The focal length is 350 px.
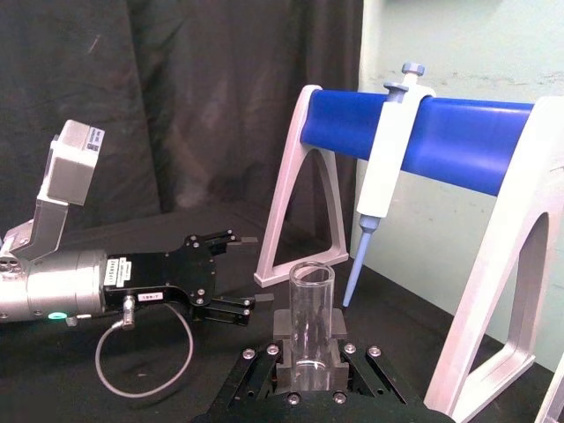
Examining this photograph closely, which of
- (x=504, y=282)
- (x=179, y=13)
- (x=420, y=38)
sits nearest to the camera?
(x=504, y=282)

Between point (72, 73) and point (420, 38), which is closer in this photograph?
point (72, 73)

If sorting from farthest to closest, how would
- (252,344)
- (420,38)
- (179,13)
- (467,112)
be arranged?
(420,38), (179,13), (252,344), (467,112)

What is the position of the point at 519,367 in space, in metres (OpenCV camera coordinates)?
(0.250, 0.164, 0.361)

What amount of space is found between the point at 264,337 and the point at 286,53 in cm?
59.6

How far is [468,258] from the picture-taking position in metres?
0.753

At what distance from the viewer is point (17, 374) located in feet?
1.167

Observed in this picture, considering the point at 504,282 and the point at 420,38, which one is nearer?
the point at 504,282

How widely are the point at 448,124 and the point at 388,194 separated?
0.076m

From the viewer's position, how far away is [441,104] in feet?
0.975

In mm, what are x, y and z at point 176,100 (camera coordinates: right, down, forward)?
(-208, -223, 689)

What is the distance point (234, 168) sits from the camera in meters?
0.797

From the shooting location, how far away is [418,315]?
0.457 m

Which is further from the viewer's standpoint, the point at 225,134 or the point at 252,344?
the point at 225,134

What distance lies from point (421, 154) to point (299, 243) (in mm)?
362

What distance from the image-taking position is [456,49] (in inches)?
25.67

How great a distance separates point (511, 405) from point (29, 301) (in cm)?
44.3

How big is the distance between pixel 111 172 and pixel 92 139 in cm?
48.7

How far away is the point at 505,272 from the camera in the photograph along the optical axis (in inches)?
9.88

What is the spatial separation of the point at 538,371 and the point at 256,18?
28.61 inches

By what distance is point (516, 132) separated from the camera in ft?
0.815

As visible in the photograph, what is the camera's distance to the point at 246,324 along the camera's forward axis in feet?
1.058

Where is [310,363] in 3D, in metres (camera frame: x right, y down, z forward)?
(0.012, 0.063, 0.144)
